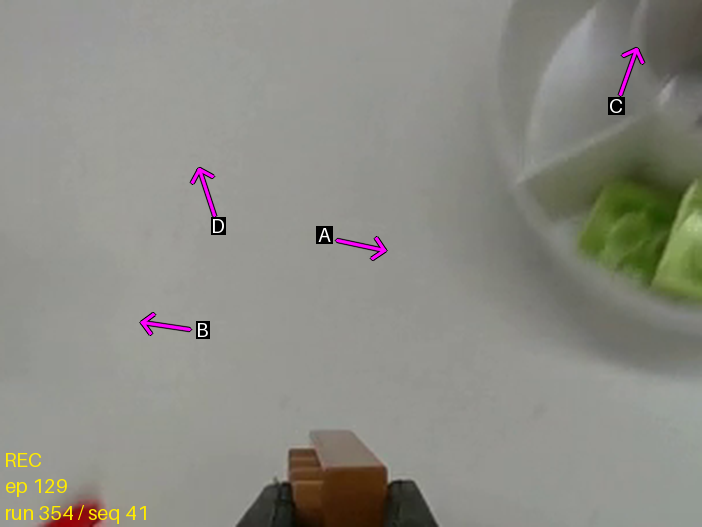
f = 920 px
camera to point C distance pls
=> 0.257 m
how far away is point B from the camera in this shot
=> 0.425 m
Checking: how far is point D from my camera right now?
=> 0.430 m
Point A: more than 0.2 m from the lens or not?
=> Yes
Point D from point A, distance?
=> 0.098 m
